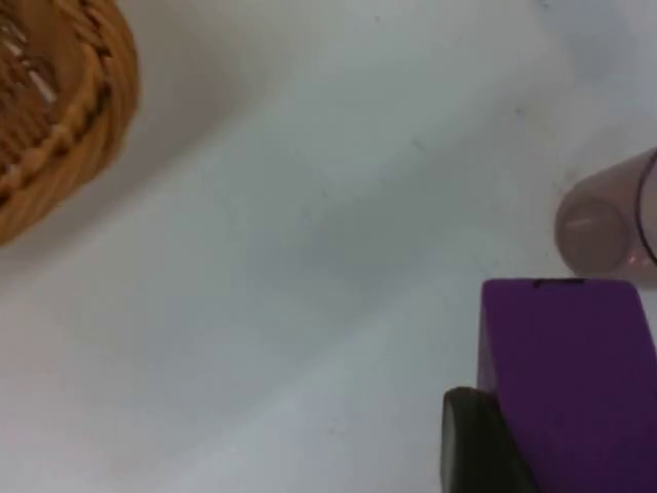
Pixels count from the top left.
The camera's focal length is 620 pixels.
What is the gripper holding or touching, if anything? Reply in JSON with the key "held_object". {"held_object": "purple block"}
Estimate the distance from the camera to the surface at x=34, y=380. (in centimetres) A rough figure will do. 34
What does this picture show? A pale surface seen from above, with part of a woven basket at the upper left, a clear cup-like object at the right, and a purple block by a dark gripper finger at the lower right.
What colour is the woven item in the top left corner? Orange-brown
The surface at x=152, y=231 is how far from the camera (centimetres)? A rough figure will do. 34
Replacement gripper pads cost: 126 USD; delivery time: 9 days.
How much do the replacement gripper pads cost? The replacement gripper pads cost 126 USD.
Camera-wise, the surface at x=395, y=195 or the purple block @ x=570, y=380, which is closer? purple block @ x=570, y=380
